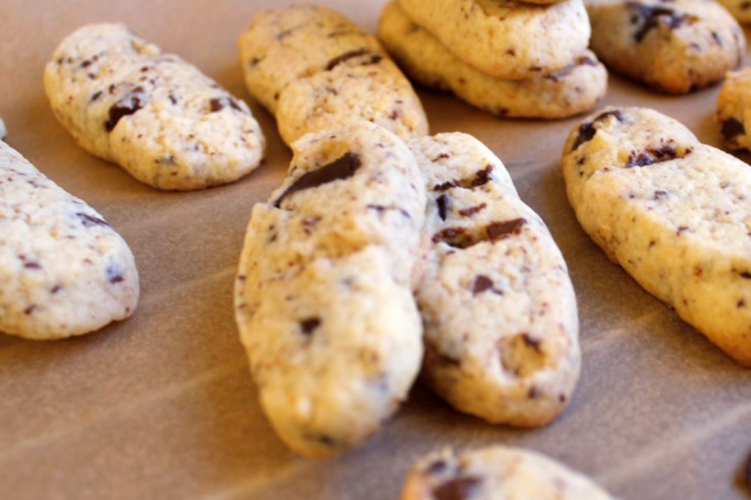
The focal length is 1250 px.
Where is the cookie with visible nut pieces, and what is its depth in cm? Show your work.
Pixel: (333, 289)
Endpoints: (314, 455), (352, 124)
Size in the image = √((352 − 314)² + (455 − 124)²) = 333 px
True size ≈ 5.2 cm
Depth = focal length × true size / size in the image = 1250 × 5.2 / 333 = 19.5 cm
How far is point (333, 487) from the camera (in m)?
0.193
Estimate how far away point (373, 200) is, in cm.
19.9
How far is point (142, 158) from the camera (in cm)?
24.6
